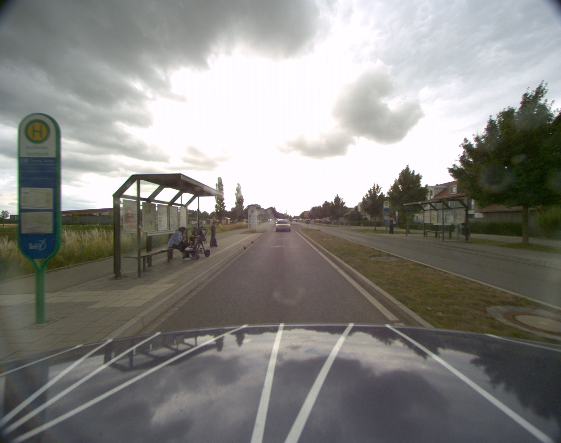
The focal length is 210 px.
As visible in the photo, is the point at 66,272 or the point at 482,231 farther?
the point at 482,231

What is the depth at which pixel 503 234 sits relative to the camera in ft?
54.6

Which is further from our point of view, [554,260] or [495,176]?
[495,176]

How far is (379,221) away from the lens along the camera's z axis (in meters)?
39.2

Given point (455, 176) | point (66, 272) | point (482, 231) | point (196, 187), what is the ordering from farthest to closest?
point (482, 231) → point (455, 176) → point (66, 272) → point (196, 187)

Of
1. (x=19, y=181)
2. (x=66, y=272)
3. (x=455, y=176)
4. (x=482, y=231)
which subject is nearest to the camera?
(x=19, y=181)

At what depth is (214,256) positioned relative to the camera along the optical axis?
341 inches

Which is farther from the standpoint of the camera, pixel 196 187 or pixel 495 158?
pixel 495 158

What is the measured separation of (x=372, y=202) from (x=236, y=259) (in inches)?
912

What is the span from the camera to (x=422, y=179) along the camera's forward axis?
19507mm

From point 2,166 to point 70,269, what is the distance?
6.04 m

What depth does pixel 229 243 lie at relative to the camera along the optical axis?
530 inches

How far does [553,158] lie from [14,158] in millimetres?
14760

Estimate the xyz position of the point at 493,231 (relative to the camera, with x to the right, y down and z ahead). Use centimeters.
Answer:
(1819, 85, 1743)

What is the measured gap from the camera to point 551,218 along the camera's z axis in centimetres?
1250

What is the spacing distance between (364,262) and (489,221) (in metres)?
21.1

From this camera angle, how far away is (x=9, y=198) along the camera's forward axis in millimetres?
2764

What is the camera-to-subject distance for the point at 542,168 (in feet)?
26.5

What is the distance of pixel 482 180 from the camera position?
30.7 ft

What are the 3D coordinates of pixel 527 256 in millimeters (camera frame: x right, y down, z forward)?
(9458, 1361, 7802)

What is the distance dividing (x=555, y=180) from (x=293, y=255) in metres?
10.4

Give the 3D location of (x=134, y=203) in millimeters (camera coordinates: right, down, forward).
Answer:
(-3560, -427, 5050)

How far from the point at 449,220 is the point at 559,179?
5.98m
